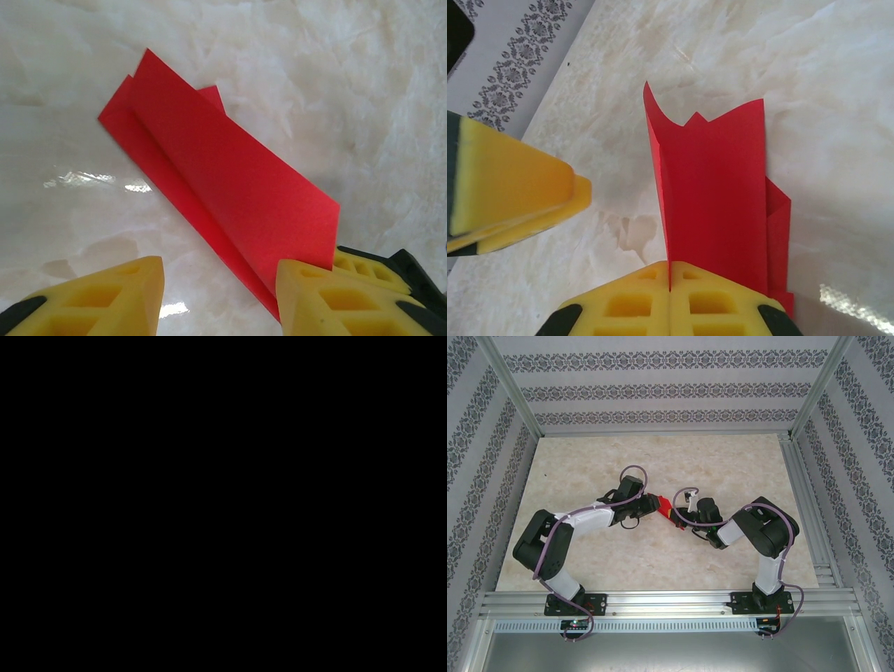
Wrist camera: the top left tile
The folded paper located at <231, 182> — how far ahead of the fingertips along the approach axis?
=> approximately 0.7 inches
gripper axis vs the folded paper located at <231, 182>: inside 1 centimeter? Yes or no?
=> no
